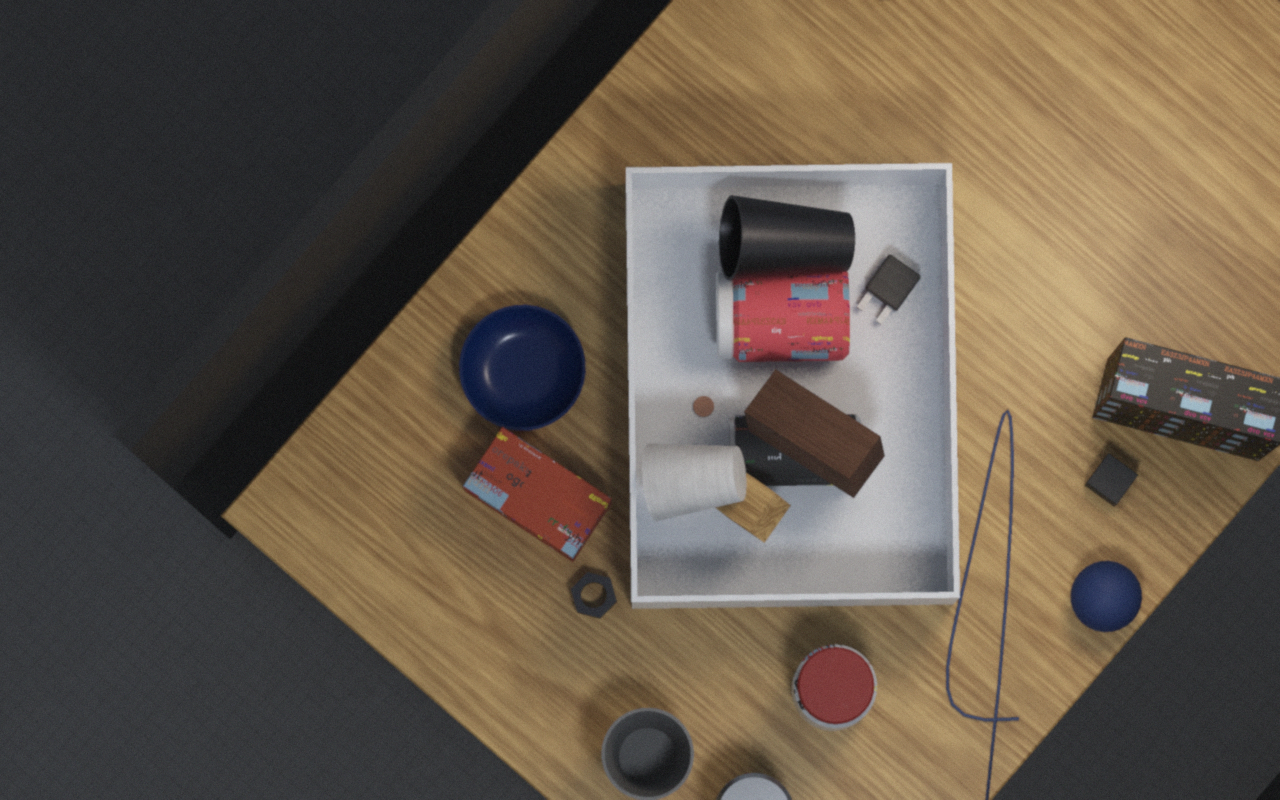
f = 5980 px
<question>What depth would a depth sensor at the camera report for the block at (814, 433)? Answer in m.</question>
<answer>5.47</answer>
<question>Length of the straight line joining the bowl at (522, 367) and pixel (717, 287)? Answer in m.</question>
<answer>0.21</answer>
<question>Judging from the image, how far is the cup at (691, 478) from the nut at (589, 580)? Answer in m.</question>
<answer>0.17</answer>
